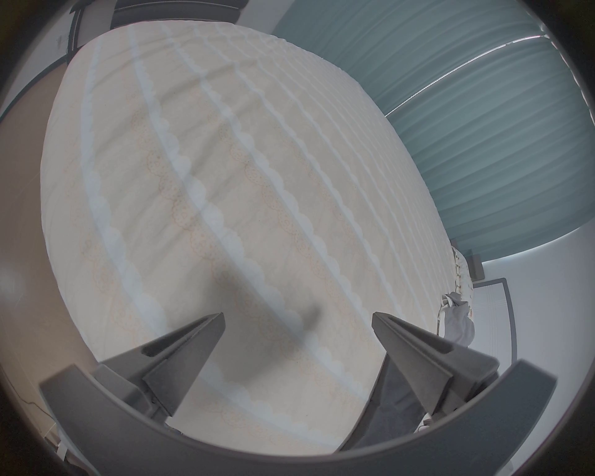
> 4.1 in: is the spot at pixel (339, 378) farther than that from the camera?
yep
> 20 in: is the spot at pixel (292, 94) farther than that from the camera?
nope
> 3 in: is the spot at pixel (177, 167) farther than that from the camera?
yep
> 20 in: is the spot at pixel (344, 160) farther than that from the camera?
nope
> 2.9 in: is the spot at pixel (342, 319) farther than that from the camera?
yep
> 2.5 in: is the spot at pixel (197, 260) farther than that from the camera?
yep
